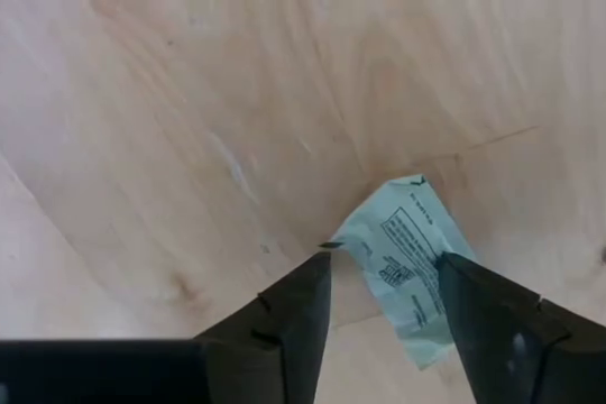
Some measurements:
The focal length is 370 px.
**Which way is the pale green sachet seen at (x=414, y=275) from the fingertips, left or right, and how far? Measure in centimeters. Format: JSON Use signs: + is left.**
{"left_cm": -0.7}

